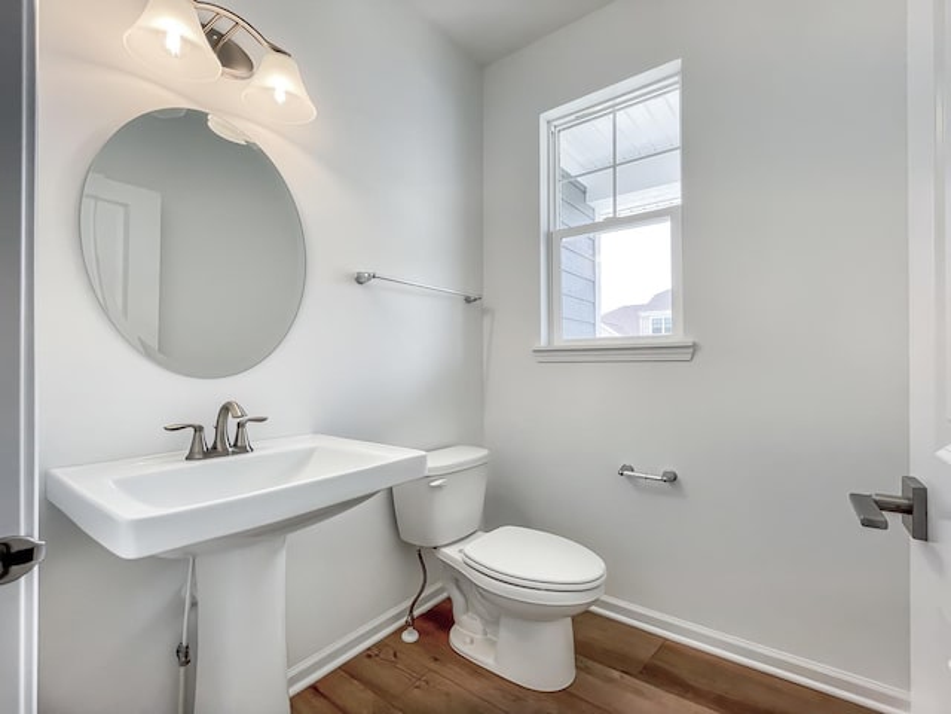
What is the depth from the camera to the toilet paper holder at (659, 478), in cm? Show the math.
Edges: (618, 469), (678, 478)
True size across the line of sight: about 23.5 cm
Size in the image = sqrt((678 - 618)^2 + (478 - 469)^2) = 61 px
Focal length: about 460 px
Distance = focal length * true size / size in the image = 460 * 23.5 / 61 = 177.2 cm
